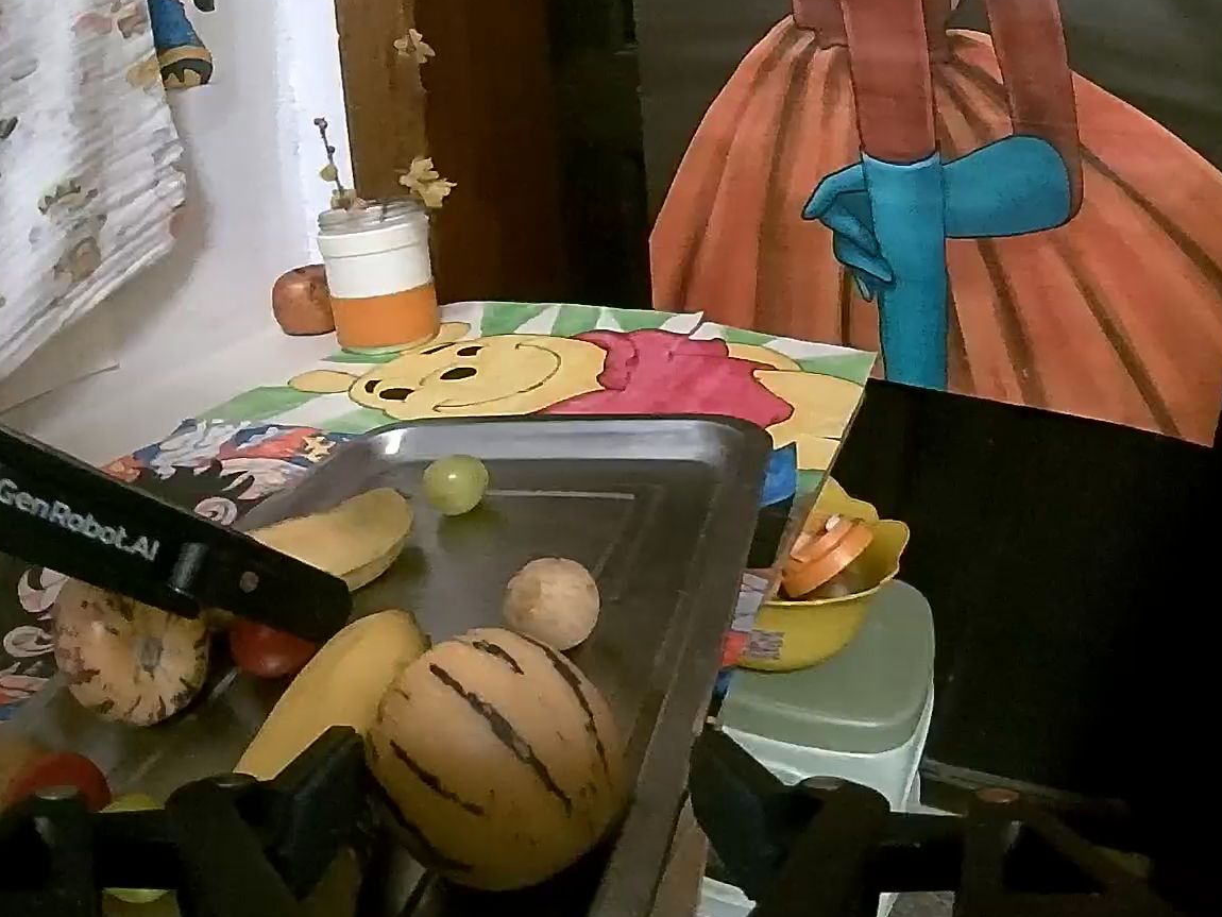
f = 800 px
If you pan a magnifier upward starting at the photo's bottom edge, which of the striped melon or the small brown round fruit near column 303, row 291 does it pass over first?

the striped melon

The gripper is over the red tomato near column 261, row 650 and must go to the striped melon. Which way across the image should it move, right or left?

right

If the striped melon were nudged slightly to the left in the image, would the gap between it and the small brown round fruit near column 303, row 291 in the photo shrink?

yes

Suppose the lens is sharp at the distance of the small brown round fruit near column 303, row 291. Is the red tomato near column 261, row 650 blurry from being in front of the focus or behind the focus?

in front of the focus

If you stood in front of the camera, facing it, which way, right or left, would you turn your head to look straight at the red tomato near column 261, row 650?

right

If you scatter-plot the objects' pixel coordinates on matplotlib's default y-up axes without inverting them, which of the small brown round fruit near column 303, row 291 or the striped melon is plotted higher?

the striped melon

